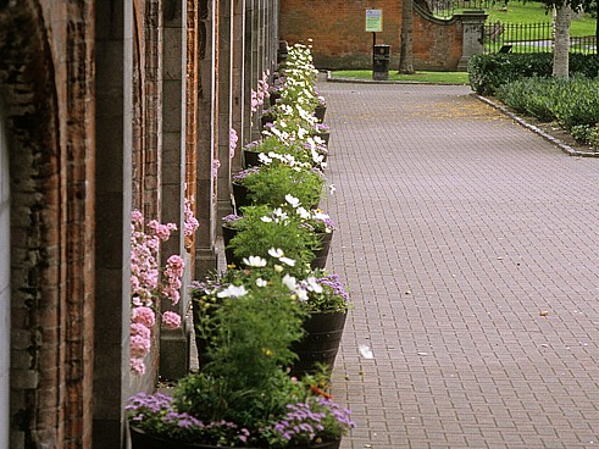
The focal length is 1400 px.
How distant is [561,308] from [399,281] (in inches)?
72.0

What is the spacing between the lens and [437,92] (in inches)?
1645

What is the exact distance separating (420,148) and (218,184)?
11.2 metres

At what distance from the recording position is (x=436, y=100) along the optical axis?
38.4 m

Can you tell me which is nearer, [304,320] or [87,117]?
[87,117]

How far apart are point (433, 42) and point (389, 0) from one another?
2211 mm

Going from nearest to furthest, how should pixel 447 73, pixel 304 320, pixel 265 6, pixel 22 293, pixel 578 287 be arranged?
pixel 22 293 < pixel 304 320 < pixel 578 287 < pixel 265 6 < pixel 447 73

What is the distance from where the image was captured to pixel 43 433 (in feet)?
19.7

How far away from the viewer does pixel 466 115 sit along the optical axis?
33696 millimetres

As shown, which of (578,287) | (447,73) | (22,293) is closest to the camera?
(22,293)

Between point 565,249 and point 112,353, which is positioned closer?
point 112,353

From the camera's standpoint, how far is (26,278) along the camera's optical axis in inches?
231

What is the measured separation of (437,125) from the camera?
103 ft

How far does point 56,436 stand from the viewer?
6108 mm

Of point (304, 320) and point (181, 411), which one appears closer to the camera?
point (181, 411)

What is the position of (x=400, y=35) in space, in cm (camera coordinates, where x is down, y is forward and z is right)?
(-681, 5053, 366)

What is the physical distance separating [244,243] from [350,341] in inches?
65.9

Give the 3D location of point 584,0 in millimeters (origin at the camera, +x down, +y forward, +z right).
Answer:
(-5164, 32313, 6585)

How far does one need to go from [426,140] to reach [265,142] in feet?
40.5

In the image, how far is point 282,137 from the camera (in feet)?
52.8

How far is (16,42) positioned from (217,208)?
36.1ft

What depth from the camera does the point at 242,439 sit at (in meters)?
6.39

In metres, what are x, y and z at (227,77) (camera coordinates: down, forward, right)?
(-1.70, 16.16, -0.83)
